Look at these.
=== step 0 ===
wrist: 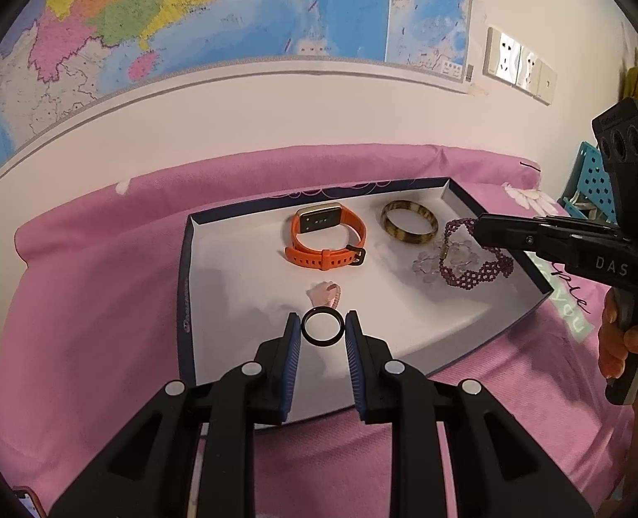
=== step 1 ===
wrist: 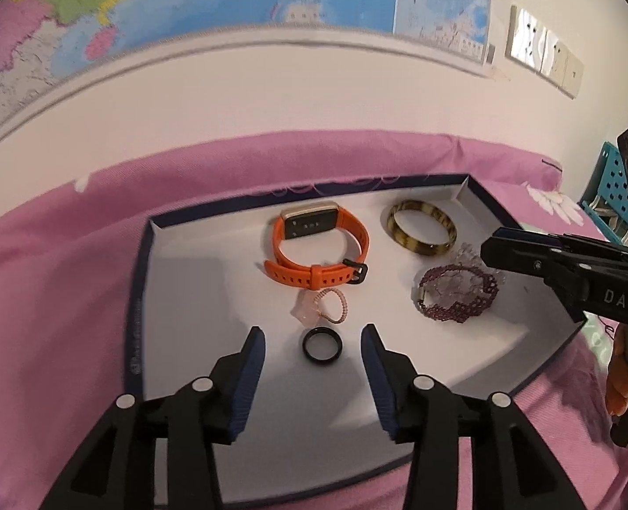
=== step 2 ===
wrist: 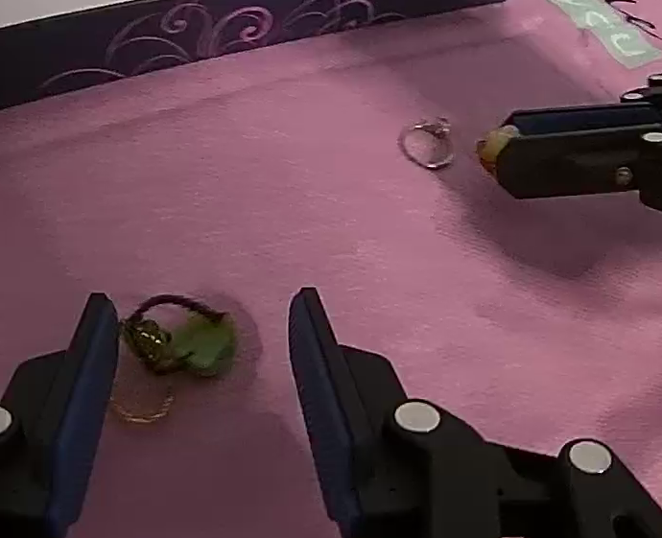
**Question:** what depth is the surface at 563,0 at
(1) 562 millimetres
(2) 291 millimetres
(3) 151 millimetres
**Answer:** (2) 291 millimetres

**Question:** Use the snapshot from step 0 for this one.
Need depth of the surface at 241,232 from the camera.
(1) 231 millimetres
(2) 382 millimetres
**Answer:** (1) 231 millimetres

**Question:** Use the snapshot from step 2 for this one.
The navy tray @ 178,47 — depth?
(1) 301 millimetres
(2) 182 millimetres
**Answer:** (2) 182 millimetres

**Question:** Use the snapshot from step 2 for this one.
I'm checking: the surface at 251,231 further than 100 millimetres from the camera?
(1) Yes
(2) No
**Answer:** (1) Yes

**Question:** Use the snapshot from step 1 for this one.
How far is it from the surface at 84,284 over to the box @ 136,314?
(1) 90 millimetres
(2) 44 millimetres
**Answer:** (1) 90 millimetres

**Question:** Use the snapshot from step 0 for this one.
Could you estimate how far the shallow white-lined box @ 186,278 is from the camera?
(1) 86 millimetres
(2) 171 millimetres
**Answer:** (2) 171 millimetres

